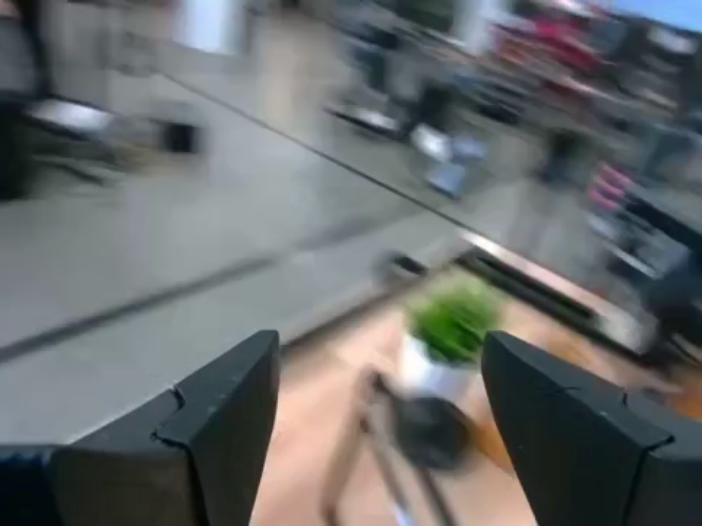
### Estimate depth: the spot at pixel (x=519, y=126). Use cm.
443 centimeters

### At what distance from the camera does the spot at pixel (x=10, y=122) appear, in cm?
224 centimeters

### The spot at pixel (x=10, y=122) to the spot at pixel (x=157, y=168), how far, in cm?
98 centimeters

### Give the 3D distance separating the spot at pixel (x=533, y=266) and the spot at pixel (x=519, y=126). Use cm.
382 centimeters

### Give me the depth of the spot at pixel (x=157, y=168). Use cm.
315 centimeters

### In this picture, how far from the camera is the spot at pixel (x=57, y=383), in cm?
155 centimeters

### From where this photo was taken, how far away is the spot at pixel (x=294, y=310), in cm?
221 centimeters

